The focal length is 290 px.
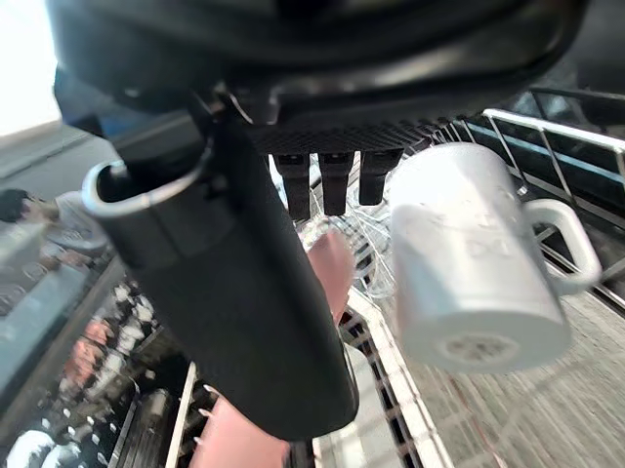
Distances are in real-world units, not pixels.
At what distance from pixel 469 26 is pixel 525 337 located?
11.6cm

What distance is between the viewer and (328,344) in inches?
2.63

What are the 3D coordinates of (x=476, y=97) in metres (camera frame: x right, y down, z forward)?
(0.030, -0.027, 0.056)

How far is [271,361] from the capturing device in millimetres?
60

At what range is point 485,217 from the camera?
13.0 cm

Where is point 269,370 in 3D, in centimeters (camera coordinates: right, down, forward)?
(-1.0, 2.7, 6.1)

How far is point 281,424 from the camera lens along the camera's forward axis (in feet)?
0.231

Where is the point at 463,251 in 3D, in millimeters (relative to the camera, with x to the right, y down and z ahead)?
(61, 5, 125)

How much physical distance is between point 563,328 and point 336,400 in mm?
96

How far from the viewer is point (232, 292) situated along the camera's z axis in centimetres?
5.1

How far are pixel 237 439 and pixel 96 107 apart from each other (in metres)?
0.136

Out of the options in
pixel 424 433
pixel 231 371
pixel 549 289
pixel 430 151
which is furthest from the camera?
pixel 424 433

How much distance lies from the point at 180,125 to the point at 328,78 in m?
0.025

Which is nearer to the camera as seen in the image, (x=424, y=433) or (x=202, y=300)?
(x=202, y=300)

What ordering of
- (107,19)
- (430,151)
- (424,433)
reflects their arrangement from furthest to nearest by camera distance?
(424,433) > (430,151) > (107,19)

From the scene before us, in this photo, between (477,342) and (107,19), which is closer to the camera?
(107,19)

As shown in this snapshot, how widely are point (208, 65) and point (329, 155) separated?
73 millimetres

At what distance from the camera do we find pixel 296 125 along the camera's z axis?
60mm

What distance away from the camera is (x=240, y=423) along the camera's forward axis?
131mm

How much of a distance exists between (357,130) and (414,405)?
584 millimetres

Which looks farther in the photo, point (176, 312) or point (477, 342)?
point (477, 342)

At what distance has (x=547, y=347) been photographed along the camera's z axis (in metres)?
0.118

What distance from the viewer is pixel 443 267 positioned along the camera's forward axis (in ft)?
0.409
